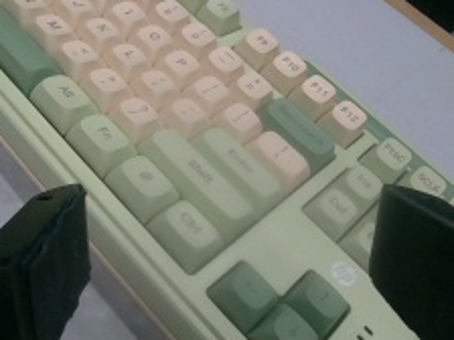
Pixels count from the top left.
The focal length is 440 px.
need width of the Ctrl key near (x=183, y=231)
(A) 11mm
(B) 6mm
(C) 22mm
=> C
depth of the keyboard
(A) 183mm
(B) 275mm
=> A
